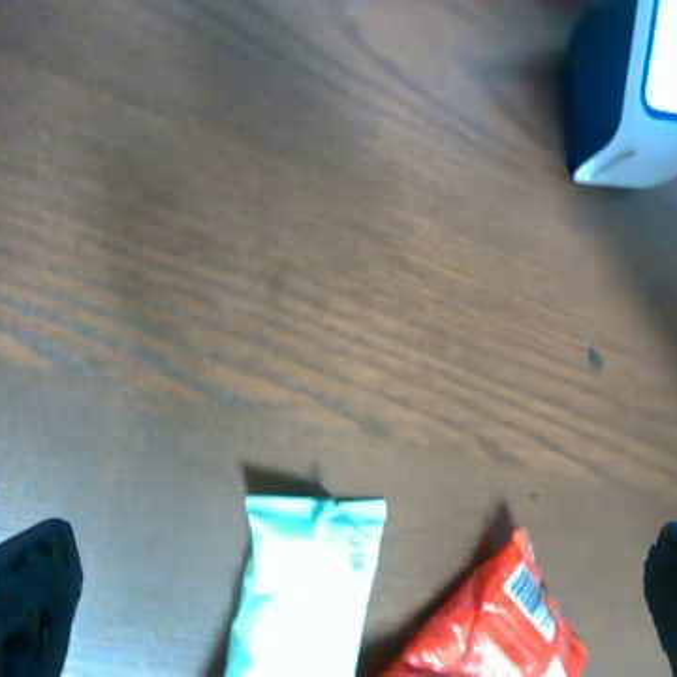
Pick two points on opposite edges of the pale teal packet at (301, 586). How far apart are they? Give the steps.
Physical size ≈ 6.6 cm
Edges: (242, 579), (369, 595)
Size in pixels = √((369 - 242)² + (595 - 579)²) = 128 px
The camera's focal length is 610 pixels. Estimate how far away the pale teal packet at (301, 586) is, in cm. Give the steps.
Distance from the camera = focal length × physical size / size in pixels = 610 × 6.6 / 128 = 31.5 cm
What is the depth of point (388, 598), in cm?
34.6
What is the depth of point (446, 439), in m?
0.37
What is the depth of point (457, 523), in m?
0.37
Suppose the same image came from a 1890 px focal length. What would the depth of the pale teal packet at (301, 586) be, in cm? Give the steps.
Distance from the camera = focal length × physical size / size in pixels = 1890 × 6.6 / 128 = 97.5 cm
